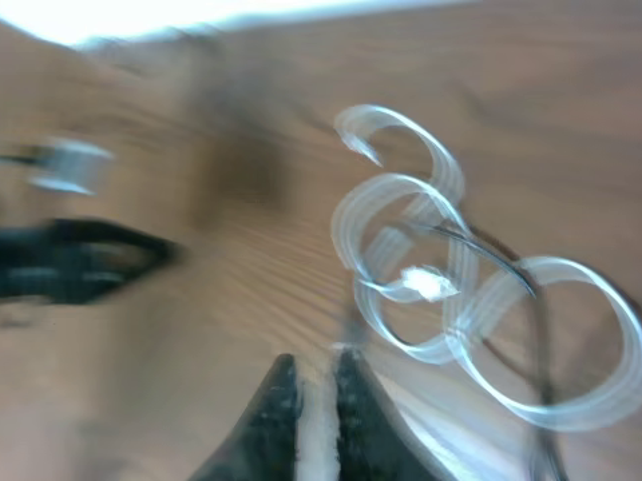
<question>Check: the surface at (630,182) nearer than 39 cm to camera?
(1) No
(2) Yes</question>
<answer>2</answer>
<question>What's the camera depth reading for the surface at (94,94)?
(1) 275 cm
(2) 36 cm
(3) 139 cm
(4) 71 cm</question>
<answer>4</answer>
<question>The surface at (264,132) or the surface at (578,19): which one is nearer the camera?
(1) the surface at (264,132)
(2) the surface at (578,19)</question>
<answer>2</answer>
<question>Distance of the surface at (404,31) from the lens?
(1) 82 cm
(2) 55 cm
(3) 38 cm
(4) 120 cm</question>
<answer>3</answer>
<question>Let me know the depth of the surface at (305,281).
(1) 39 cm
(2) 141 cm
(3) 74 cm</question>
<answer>1</answer>
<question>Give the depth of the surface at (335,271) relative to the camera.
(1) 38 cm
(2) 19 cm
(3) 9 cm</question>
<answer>1</answer>
